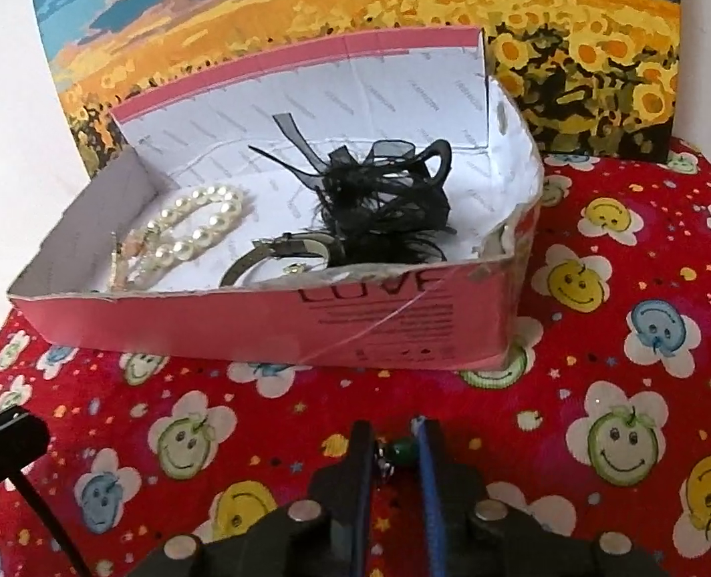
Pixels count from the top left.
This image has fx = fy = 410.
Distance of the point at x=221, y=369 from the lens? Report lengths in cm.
16.7 centimeters
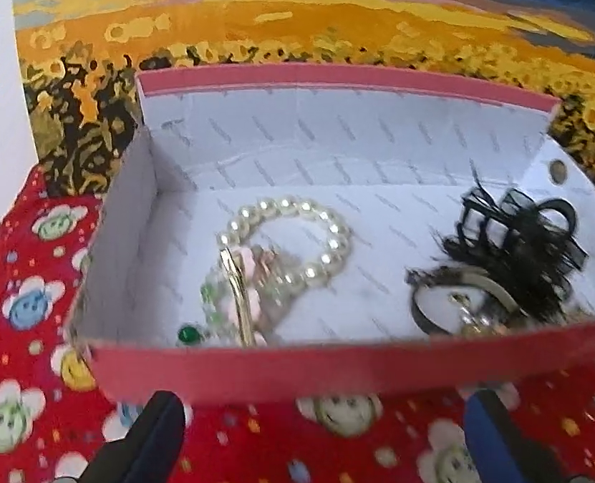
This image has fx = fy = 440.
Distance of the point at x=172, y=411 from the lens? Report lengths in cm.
10.0 centimeters
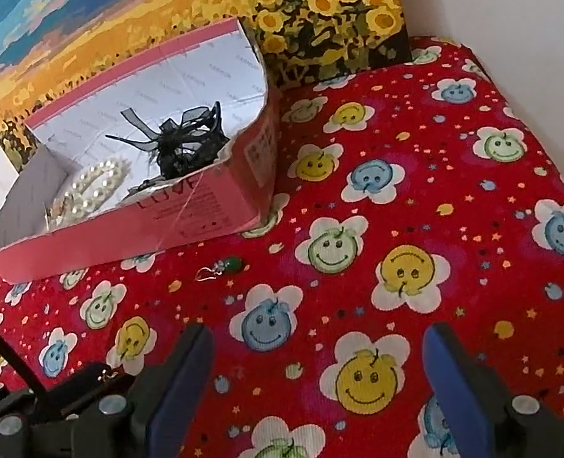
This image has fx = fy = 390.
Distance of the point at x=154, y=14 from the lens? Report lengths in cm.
29.6 centimeters
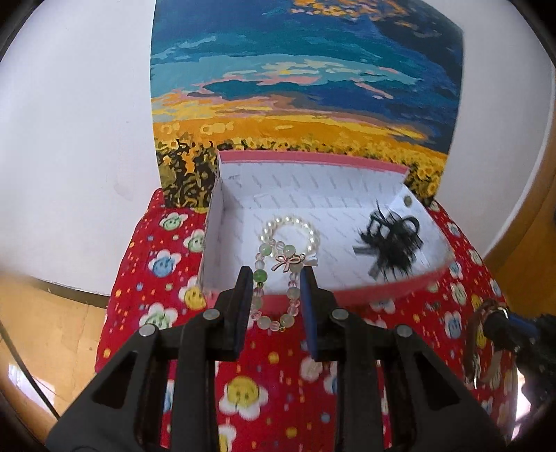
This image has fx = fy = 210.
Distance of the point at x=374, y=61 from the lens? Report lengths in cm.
20.0 centimeters
